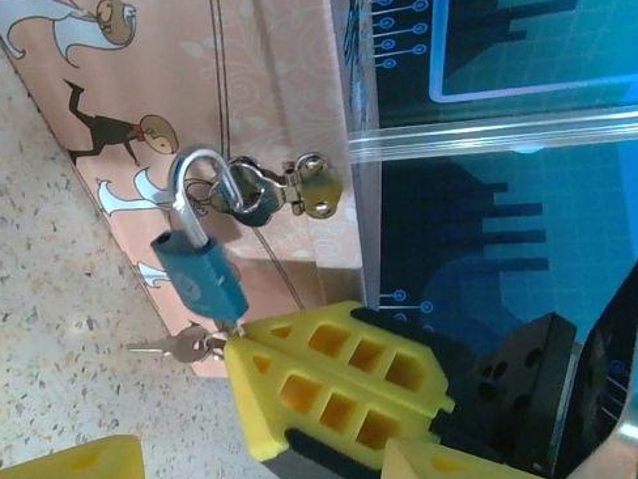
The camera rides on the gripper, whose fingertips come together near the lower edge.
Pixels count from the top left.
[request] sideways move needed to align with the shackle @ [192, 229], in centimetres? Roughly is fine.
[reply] About 2cm left.
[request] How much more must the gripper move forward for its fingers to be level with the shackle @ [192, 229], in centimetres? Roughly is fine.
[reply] Something like 6cm.
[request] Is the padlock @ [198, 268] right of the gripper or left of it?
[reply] My answer: left.
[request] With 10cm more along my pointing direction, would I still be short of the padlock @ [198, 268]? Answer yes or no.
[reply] no
